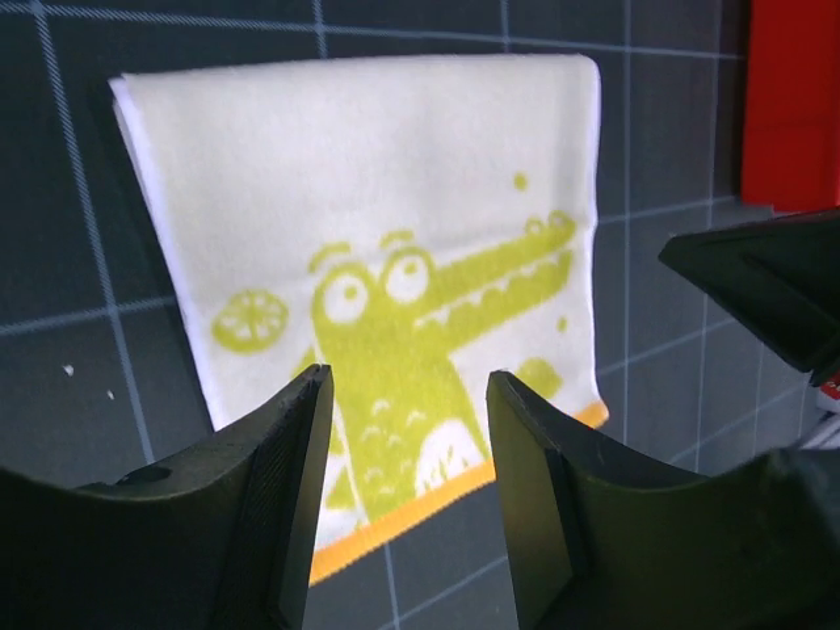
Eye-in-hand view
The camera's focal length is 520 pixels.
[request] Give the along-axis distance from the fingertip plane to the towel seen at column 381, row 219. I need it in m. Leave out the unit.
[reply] 0.120
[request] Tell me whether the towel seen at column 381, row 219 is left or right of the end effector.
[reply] left
